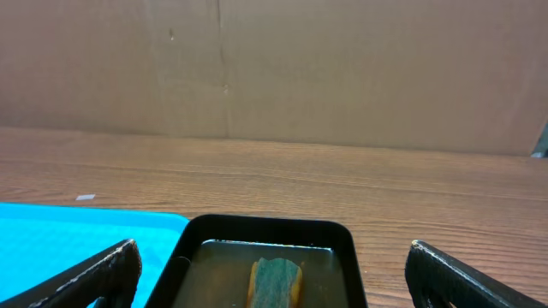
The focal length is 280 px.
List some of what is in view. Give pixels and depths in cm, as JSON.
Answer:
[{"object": "sponge", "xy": [275, 281], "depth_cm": 26.3}, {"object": "black tray", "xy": [266, 229], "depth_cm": 33.4}]

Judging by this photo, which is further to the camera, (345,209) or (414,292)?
(345,209)

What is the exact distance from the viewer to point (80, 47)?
0.596 meters

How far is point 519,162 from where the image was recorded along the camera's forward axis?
1.836 ft

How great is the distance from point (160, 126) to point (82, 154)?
6.70 inches

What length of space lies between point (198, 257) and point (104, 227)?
151 millimetres

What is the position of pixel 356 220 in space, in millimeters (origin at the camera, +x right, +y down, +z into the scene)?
(121, 96, 393)

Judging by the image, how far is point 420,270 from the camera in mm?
86

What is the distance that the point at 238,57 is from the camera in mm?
571

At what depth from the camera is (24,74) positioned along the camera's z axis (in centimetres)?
64.2

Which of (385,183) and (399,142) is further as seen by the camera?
(399,142)

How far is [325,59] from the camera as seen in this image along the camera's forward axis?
556 mm

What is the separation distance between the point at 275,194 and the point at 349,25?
345 mm

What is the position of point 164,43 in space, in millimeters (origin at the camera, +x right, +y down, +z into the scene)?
(-223, -226, 573)

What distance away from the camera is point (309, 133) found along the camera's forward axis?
0.634 metres

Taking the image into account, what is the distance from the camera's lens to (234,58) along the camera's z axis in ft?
1.880

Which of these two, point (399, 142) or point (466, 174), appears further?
point (399, 142)

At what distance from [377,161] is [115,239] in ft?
1.545
